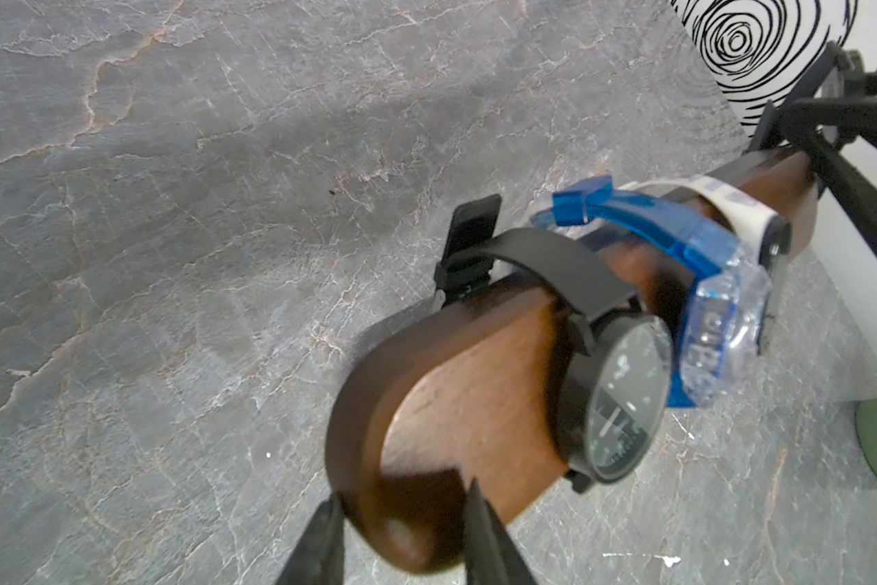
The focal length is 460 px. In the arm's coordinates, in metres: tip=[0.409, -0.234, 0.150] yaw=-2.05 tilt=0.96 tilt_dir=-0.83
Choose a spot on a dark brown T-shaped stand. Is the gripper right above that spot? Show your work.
Dark brown T-shaped stand: at (439, 418)
Going straight down, the gripper lands at: (402, 519)
Error right in the image: about 0.001 m
Error up in the image: about 0.017 m
Image right, in the arm's axes = (cos(yaw), sin(yaw)) = (cos(-2.05), sin(-2.05)) = (-0.461, -0.887)
Image up, in the arm's axes = (-sin(yaw), cos(yaw)) = (0.887, -0.461)
Move = error right * image right + error up * image up = 0.001 * (-0.461, -0.887) + 0.017 * (0.887, -0.461) = (0.015, -0.009) m
Goal = tip + move = (0.409, -0.234) + (0.015, -0.009) = (0.424, -0.243) m
Length of the move = sqrt(0.015^2 + (-0.009)^2) = 0.017 m
Lined up (within 0.02 m)? 0.017 < 0.02, so yes
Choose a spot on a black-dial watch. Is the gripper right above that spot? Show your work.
Black-dial watch: at (609, 406)
Going straight down, the gripper lands at: (402, 519)
Error right in the image: about 0.044 m
Error up in the image: about 0.022 m
Image right, in the arm's axes = (cos(yaw), sin(yaw)) = (cos(-2.05), sin(-2.05)) = (-0.461, -0.887)
Image up, in the arm's axes = (-sin(yaw), cos(yaw)) = (0.887, -0.461)
Move = error right * image right + error up * image up = 0.044 * (-0.461, -0.887) + 0.022 * (0.887, -0.461) = (-0.001, -0.049) m
Goal = tip + move = (0.409, -0.234) + (-0.001, -0.049) = (0.408, -0.283) m
Length of the move = sqrt((-0.001)^2 + (-0.049)^2) = 0.049 m
Lined up (within 0.02 m)? 0.049 >= 0.02, so no
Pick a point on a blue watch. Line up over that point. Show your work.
Blue watch: at (733, 285)
Going straight down, the gripper lands at: (402, 519)
Error right in the image: about 0.079 m
Error up in the image: about 0.050 m
Image right, in the arm's axes = (cos(yaw), sin(yaw)) = (cos(-2.05), sin(-2.05)) = (-0.461, -0.887)
Image up, in the arm's axes = (-sin(yaw), cos(yaw)) = (0.887, -0.461)
Move = error right * image right + error up * image up = 0.079 * (-0.461, -0.887) + 0.050 * (0.887, -0.461) = (0.008, -0.093) m
Goal = tip + move = (0.409, -0.234) + (0.008, -0.093) = (0.417, -0.327) m
Length of the move = sqrt(0.008^2 + (-0.093)^2) = 0.093 m
Lined up before the move (within 0.02 m)? 0.093 >= 0.02, so no
